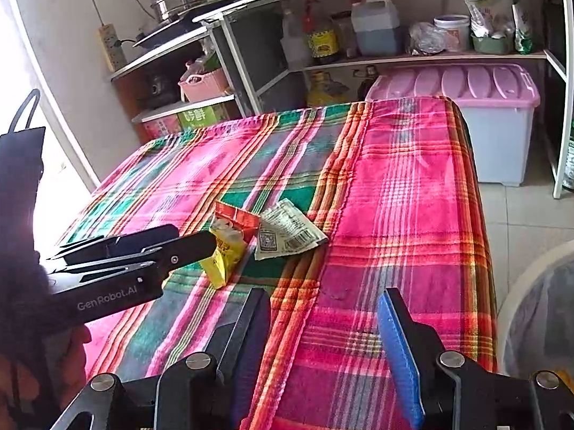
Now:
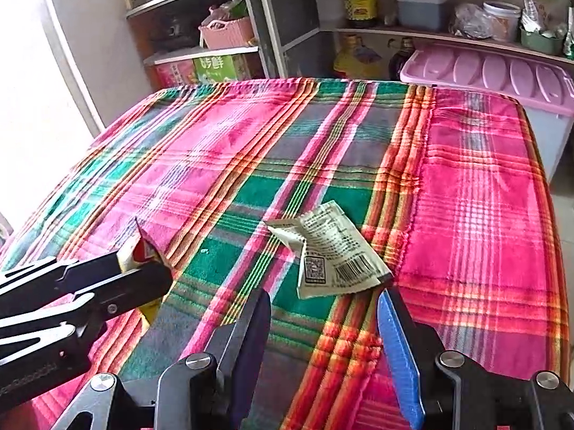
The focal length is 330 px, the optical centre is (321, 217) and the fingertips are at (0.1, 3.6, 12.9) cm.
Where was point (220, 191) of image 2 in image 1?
[202, 208]
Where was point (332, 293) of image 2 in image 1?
[281, 255]
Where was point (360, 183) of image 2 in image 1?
[307, 183]
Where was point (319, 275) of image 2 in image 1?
[271, 245]
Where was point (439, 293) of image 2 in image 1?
[366, 247]
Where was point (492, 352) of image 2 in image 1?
[410, 281]
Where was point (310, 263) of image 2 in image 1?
[264, 237]
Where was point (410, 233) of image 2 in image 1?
[343, 209]
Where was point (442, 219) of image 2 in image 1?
[370, 195]
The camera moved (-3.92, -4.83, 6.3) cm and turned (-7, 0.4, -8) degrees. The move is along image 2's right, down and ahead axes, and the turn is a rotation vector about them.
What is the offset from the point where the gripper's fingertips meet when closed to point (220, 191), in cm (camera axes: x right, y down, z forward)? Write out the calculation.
Match in image 1: (202, 208)
Lens distortion: small
Corrected for the turn = (202, 208) rotated by (7, -0.4, 8) degrees = (203, 150)
Shift in y = 150 − 191 = -41 px
Pixels from centre = 150 − 217 = -67 px
Depth = (focal length × move down − pixels from centre × move ahead) / shift = (330 × (-4.83) − (-67) × 6.3) / (-41) = (-1593.9 − (-422.1)) / (-41) = -1171.8 / (-41) = 28.6 cm
Right of the camera ≈ -9.1 cm
Down from the camera ≈ -2.3 cm
Offset = (right, down, depth) − fingertips = (-9.1, -2.3, 28.6) − (0.1, 3.6, 12.9) = (-9.2, -5.9, 15.7) cm
Between the fingers? no
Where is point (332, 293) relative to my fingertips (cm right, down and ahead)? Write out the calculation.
Match in image 1: (281, 255)
Lens distortion: small
Corrected for the turn = (281, 255) rotated by (7, -0.4, 8) degrees = (277, 209)
Shift in y = 209 − 293 = -84 px
Pixels from centre = 209 − 217 = -8 px
Depth = (focal length × move down − pixels from centre × move ahead) / shift = (330 × (-4.83) − (-8) × 6.3) / (-84) = (-1593.9 − (-50.4)) / (-84) = -1543.5 / (-84) = 18.4 cm
Right of the camera = (x − centre x) × depth / focal length = (332 − 321) × 18.4 / 330 = 0.6 cm
Down from the camera = (y − centre y) × depth / focal length = (293 − 217) × 18.4 / 330 = 4.2 cm
Offset = (right, down, depth) − fingertips = (0.6, 4.2, 18.4) − (0.1, 3.6, 12.9) = (0.5, 0.6, 5.5) cm
Between the fingers? no
